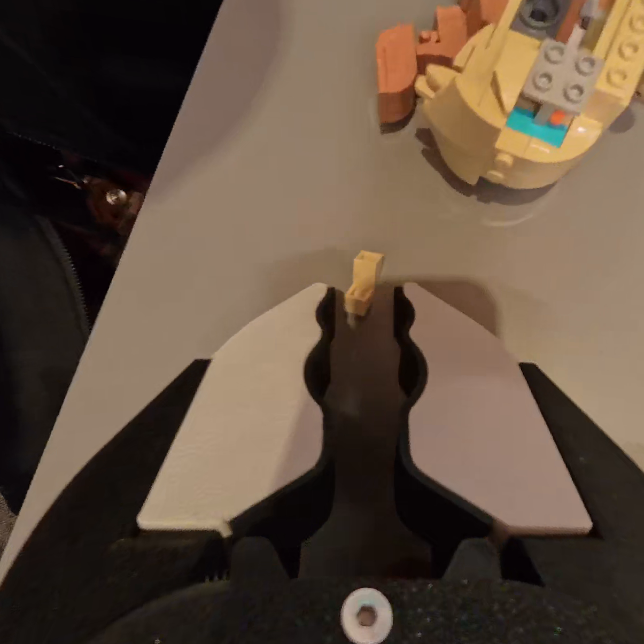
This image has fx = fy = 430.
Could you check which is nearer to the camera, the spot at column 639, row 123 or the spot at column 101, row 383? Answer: The spot at column 639, row 123.
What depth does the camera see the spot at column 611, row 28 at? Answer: 0.103 m.
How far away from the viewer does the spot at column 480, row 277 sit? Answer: 0.141 m.
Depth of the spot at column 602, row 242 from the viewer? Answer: 0.131 m.
